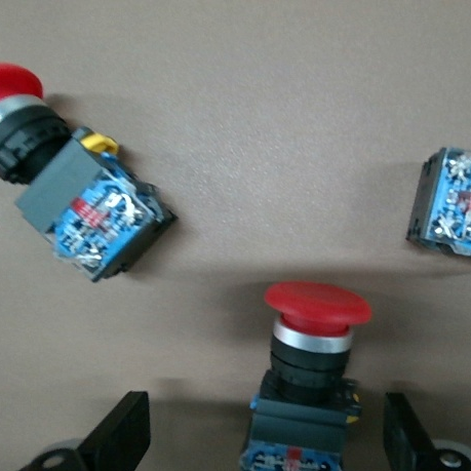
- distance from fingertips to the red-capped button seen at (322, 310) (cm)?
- 5.7 cm
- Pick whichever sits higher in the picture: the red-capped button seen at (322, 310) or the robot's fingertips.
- the red-capped button seen at (322, 310)
